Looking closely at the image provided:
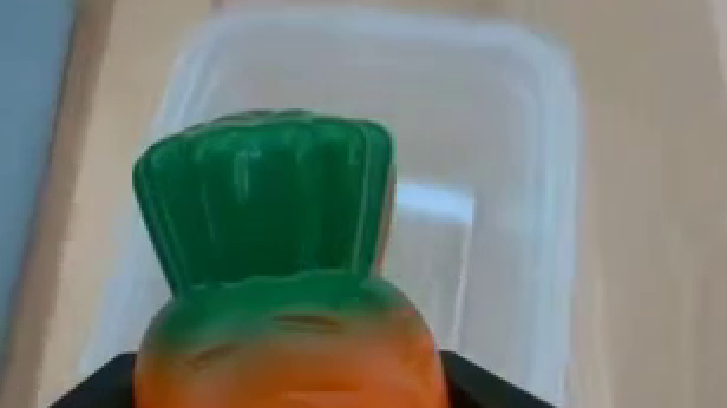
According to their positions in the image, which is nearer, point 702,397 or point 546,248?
point 702,397

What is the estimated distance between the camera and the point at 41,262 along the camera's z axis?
0.876 ft

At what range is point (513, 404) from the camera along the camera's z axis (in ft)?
0.291

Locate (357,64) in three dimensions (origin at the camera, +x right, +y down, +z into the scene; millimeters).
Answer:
(-3, -46, 263)

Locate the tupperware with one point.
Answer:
[536,69]

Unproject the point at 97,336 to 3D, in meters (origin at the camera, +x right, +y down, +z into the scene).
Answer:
(-0.093, 0.046, 0.255)

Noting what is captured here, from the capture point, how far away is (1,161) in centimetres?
27.0

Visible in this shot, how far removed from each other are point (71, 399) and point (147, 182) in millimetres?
28

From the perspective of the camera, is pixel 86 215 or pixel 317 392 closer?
pixel 317 392

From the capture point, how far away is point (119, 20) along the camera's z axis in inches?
12.47

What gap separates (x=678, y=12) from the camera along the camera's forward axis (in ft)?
1.055

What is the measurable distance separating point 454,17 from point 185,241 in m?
0.248

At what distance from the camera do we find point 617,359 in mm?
260

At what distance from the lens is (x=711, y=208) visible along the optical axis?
0.285 metres

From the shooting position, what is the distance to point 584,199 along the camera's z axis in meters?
0.286

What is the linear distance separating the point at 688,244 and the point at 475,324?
76 mm

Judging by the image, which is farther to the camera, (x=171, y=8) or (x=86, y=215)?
(x=171, y=8)
